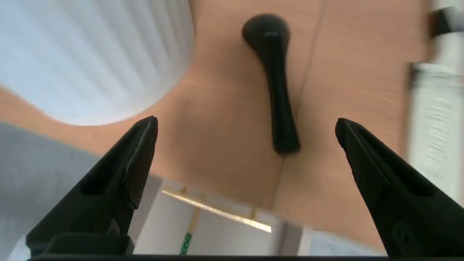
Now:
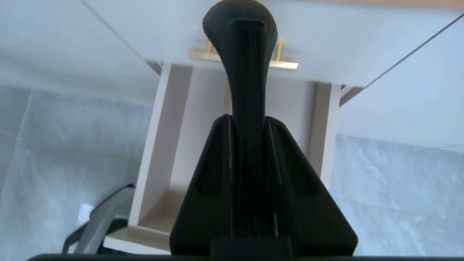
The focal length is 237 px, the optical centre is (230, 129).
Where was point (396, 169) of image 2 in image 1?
out of view
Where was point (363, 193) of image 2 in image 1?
out of view
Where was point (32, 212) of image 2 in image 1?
out of view
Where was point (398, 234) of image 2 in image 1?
out of view
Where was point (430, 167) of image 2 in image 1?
out of view
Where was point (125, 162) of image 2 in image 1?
hidden
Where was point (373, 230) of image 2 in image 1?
out of view
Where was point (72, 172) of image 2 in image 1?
[14, 229]
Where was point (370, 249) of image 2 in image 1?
out of view
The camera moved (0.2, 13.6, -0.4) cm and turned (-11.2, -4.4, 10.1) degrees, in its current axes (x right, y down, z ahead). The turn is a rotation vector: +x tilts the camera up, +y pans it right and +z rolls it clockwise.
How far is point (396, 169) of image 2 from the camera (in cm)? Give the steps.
Match in image 1: out of view, so can't triangulate
Estimated depth ≈ 81.8 cm
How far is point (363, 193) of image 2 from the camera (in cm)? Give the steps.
Match in image 1: out of view, so can't triangulate
Estimated depth ≈ 84.6 cm
